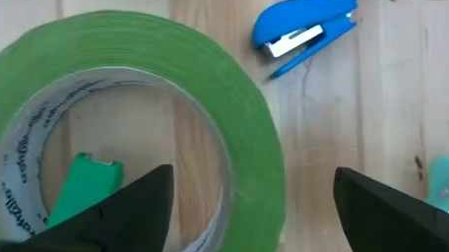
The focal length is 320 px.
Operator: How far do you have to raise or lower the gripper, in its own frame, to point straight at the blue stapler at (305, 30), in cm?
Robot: up: 4.7
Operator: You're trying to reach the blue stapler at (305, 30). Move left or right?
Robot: right
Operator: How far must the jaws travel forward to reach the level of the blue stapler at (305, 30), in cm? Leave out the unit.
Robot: 2.6
